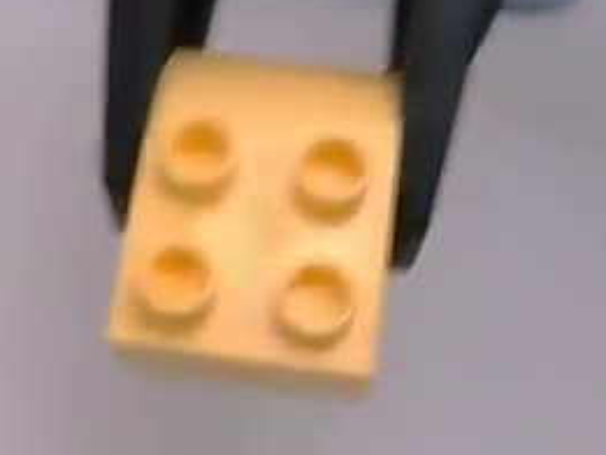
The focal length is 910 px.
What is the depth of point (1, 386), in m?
0.306
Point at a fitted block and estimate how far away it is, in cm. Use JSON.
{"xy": [254, 268], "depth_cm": 10.7}
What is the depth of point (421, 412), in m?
0.313
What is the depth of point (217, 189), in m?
0.108
